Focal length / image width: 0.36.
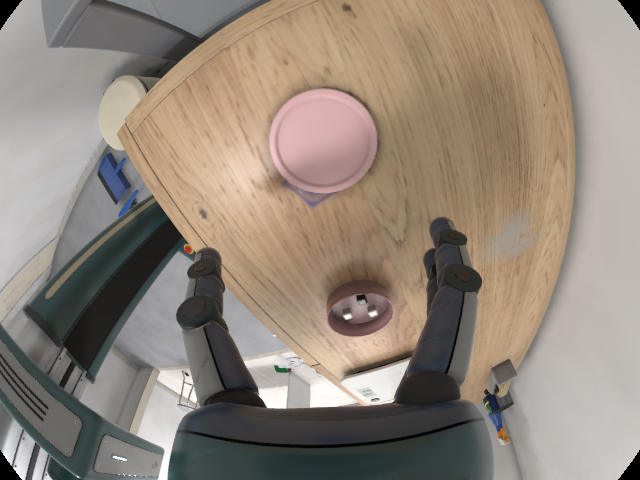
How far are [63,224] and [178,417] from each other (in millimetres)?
3116

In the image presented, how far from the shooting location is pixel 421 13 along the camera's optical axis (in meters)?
0.101

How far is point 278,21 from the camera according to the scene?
110 millimetres

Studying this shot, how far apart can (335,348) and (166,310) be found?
1697mm

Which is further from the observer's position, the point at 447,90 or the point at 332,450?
the point at 447,90

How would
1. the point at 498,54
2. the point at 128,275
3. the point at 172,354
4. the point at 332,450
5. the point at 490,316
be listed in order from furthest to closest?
the point at 172,354 > the point at 128,275 > the point at 490,316 > the point at 498,54 > the point at 332,450

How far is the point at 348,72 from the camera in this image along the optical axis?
0.133 meters

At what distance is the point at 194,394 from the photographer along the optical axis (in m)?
2.460

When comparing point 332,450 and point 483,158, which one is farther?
point 483,158

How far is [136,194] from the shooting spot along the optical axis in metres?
0.888

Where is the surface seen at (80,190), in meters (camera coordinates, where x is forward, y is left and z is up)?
(0.900, 1.574, 0.325)

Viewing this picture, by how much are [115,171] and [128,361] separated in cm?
286.9

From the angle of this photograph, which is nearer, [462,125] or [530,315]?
[462,125]

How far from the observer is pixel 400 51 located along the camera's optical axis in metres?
0.121

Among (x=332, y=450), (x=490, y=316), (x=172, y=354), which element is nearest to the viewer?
(x=332, y=450)

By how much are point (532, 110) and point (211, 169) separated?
30.6 cm

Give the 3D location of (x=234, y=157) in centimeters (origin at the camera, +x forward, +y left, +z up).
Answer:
(16.5, 6.7, 6.5)

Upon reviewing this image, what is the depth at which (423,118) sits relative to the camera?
0.486 ft

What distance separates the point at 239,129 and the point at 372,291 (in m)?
0.184

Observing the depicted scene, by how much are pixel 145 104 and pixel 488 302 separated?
45.9cm

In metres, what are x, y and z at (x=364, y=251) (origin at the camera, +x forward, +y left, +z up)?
(0.211, -0.041, -0.011)

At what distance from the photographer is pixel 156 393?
222.5 cm

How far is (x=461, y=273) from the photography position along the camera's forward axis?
0.224 feet
